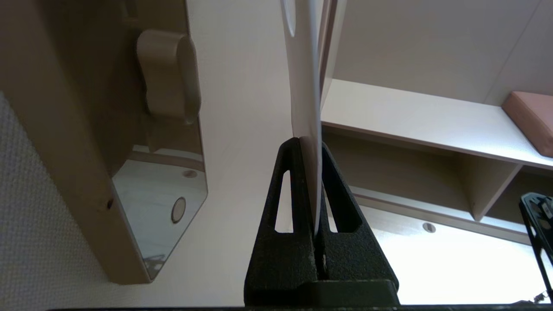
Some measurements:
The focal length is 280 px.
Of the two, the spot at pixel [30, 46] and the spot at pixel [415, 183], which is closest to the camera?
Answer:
the spot at pixel [30, 46]
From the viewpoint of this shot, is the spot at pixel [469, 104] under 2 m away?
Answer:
yes
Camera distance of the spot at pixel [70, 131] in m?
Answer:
0.09 m
